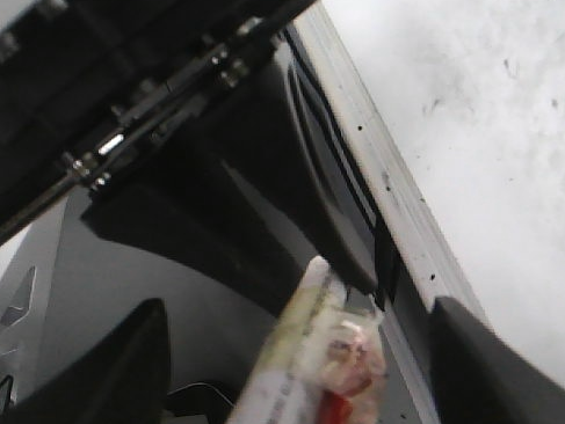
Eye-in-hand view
Roughly how far is pixel x=360, y=261 from pixel x=335, y=248 in the actual scene? I need it in cm. Just the number.
Answer: 1.2
Roughly how far is pixel x=359, y=114 from pixel x=460, y=31 in the actual scene? I need it in cm. Just the number.
Answer: 5.9
Roughly how far is pixel x=457, y=338 from pixel x=325, y=315 in the actual scene? I need it in cm. Just the number.
Answer: 4.3
Of pixel x=457, y=338 and pixel x=335, y=248, which has the smaller depth?
Answer: pixel x=457, y=338
